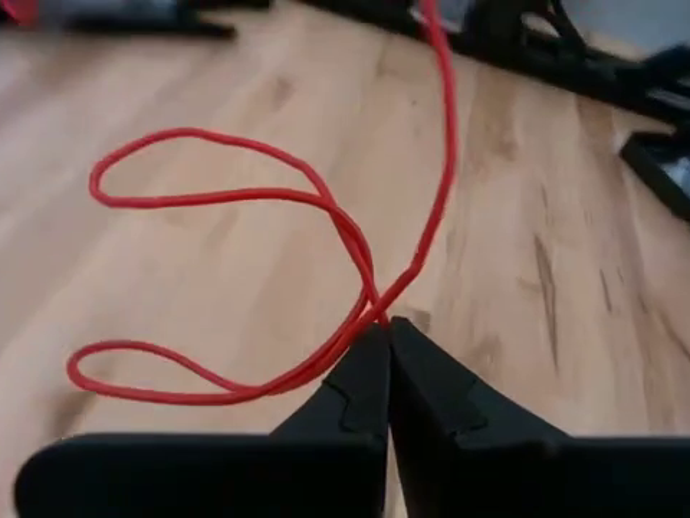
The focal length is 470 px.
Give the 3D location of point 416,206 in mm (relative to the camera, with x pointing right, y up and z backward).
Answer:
(47, 35, -309)

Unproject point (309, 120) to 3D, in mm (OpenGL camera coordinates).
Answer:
(-26, 103, -347)

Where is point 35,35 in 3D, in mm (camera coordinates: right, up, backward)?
(-236, 170, -352)

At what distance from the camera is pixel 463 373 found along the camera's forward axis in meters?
0.077

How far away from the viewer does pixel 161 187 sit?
27.5 centimetres

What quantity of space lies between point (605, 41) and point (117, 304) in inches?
24.47

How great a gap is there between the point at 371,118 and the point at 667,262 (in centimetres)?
23.5

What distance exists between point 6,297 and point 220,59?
0.825 feet

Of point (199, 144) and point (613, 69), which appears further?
point (613, 69)

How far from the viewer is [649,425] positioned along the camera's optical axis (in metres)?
0.235

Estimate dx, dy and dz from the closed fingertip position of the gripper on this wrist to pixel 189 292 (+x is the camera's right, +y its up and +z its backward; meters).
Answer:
(-0.087, 0.003, -0.123)

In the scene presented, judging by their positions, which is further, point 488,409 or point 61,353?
point 61,353

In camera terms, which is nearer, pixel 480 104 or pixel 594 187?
pixel 594 187

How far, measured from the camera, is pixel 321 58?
0.411 m

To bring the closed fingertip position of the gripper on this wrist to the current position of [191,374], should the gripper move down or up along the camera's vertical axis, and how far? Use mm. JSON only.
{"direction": "down", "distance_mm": 31}

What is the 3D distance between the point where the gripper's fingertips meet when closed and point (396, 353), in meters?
0.023

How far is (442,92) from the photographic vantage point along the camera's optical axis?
1.351 feet

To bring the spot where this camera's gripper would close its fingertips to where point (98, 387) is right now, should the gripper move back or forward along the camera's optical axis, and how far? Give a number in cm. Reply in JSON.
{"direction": "forward", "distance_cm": 8.4}

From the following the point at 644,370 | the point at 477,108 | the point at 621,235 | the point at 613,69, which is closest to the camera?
the point at 644,370

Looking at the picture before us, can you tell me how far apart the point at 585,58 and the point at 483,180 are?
233mm

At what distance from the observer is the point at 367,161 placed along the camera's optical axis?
32.9 centimetres

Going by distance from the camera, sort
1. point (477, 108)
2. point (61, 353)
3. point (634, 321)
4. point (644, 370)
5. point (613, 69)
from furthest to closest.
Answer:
point (613, 69)
point (477, 108)
point (634, 321)
point (644, 370)
point (61, 353)

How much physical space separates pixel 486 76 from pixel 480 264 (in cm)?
24.6

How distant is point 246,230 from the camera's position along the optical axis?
26.6cm

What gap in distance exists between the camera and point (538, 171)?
363 mm

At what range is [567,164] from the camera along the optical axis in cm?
37.7

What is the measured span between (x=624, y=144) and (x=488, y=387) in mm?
409
